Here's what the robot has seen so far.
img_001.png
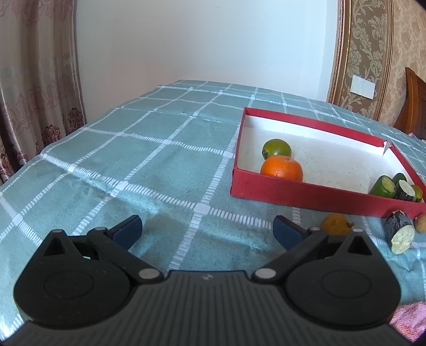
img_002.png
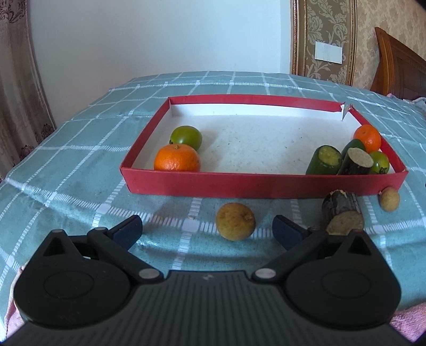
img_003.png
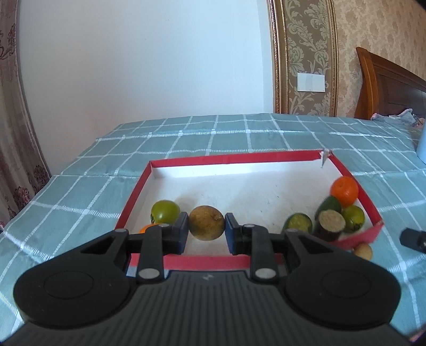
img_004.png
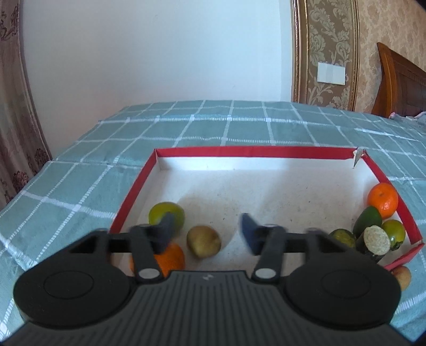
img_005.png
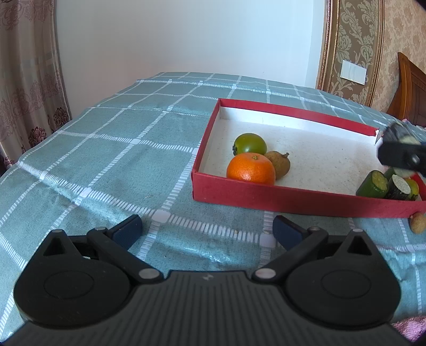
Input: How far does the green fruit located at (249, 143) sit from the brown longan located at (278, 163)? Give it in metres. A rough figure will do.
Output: From the brown longan located at (278, 163) to the green fruit located at (249, 143) it is 0.04 m.
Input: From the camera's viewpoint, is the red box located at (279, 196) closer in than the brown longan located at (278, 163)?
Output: Yep
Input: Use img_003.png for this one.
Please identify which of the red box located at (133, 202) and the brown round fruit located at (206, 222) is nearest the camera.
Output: Between the red box located at (133, 202) and the brown round fruit located at (206, 222), the one more in the foreground is the brown round fruit.
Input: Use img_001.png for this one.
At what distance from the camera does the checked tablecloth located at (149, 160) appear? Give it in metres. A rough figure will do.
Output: The depth of the checked tablecloth located at (149, 160) is 0.24 m.
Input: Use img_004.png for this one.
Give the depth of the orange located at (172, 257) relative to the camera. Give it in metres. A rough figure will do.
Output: The orange located at (172, 257) sits 0.13 m from the camera.
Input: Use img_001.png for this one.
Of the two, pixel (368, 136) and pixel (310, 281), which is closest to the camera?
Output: Looking at pixel (368, 136) and pixel (310, 281), the camera sits closer to pixel (310, 281).
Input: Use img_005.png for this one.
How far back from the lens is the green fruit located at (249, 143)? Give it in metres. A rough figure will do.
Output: The green fruit located at (249, 143) has a depth from the camera of 0.20 m.
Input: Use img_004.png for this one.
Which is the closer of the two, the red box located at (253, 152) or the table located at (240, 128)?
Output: Comparing the red box located at (253, 152) with the table located at (240, 128), the nearer to the camera is the red box.
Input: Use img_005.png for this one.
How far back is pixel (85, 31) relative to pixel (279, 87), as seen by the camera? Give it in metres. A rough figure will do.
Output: Compared with pixel (279, 87), pixel (85, 31) is farther from the lens by 0.08 m.
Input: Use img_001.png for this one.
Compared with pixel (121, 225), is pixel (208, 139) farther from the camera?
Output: Yep
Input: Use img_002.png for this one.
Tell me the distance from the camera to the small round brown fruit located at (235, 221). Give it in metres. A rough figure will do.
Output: The photo places the small round brown fruit located at (235, 221) at a depth of 0.14 m.
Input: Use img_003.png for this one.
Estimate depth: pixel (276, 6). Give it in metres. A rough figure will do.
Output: Seen from the camera, pixel (276, 6) lies at a depth of 0.60 m.
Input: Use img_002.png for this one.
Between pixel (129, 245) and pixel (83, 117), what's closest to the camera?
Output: Between pixel (129, 245) and pixel (83, 117), the one that comes first in depth is pixel (129, 245).
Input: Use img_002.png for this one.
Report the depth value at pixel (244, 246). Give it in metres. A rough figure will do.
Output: The distance between the lens and pixel (244, 246) is 0.14 m.
